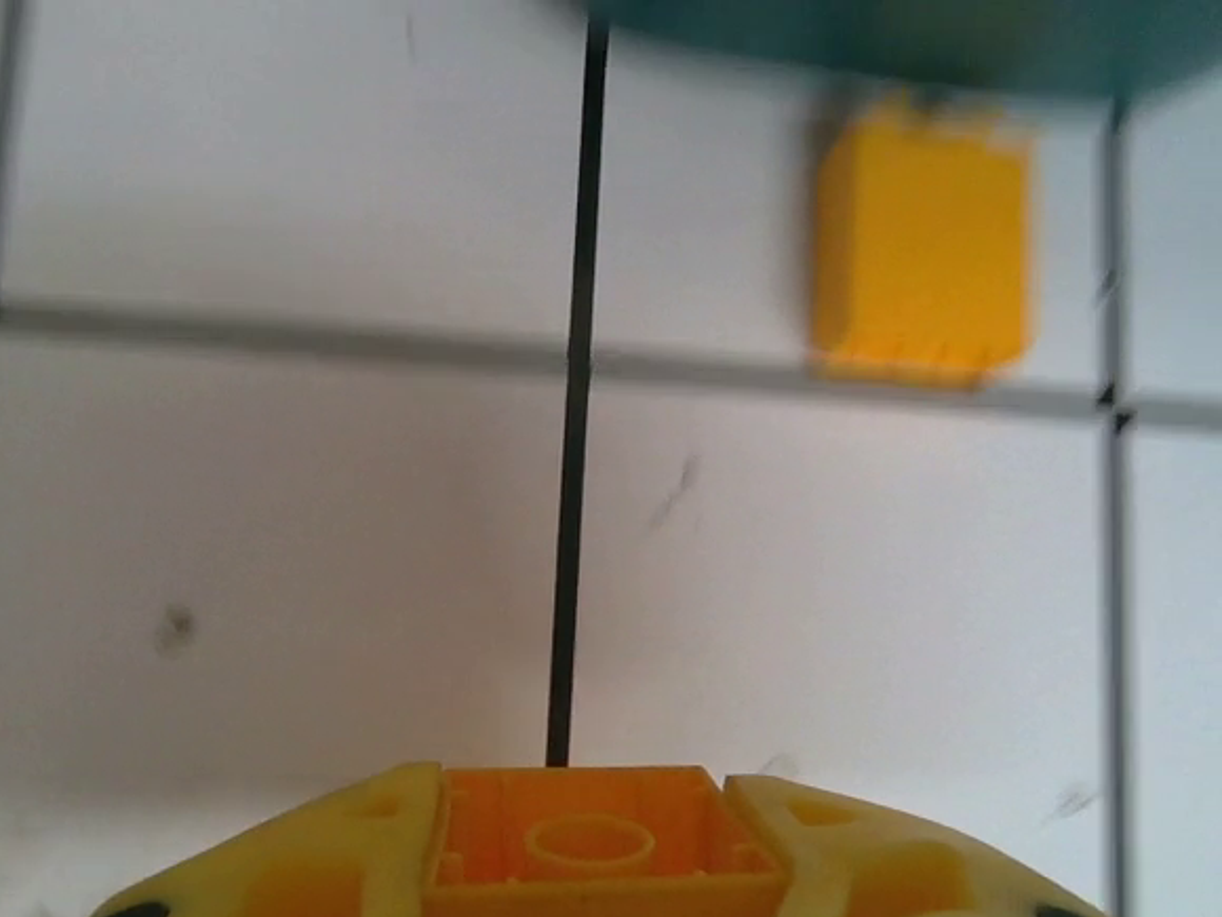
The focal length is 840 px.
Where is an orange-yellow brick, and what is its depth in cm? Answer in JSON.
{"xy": [923, 199], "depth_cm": 13.6}
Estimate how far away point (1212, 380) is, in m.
0.154
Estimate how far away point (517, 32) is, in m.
0.148
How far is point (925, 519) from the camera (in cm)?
14.7
